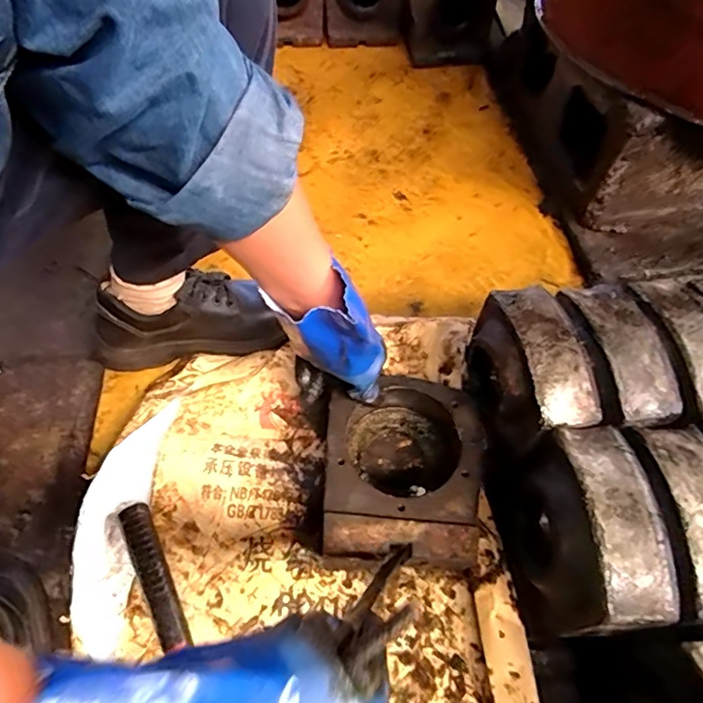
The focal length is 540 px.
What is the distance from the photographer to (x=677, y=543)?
1.342 ft

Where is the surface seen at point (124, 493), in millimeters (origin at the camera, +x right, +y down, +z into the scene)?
(-245, 153, 581)

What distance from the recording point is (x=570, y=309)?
1.751ft

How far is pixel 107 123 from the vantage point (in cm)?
28.4

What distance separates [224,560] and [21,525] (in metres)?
0.225

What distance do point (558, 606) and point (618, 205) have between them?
22.40 inches

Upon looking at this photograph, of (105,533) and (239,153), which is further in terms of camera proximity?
(105,533)

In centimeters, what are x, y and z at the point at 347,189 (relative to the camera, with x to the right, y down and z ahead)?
(-0.7, -26.6, 88.3)

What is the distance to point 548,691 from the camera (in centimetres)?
51.2

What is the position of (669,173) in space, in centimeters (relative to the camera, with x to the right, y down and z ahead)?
(44.1, -24.7, 74.6)

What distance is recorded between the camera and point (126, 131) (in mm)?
306

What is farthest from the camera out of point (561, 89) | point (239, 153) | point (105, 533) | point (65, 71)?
point (561, 89)

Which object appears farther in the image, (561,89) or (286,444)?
(561,89)

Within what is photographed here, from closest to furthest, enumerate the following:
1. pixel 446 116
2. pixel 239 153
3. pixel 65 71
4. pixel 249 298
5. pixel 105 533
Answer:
pixel 65 71 → pixel 239 153 → pixel 105 533 → pixel 249 298 → pixel 446 116

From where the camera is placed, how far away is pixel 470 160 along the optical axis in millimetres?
929

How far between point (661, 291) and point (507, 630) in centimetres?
36.5

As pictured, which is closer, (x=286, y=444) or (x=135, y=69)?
(x=135, y=69)

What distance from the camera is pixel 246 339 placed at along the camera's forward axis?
690 millimetres

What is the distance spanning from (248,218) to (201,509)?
34.4 cm

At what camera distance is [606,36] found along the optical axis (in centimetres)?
72.2

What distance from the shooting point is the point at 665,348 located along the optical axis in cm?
49.9

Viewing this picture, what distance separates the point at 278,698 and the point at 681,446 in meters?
0.387

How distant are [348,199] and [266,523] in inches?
21.00
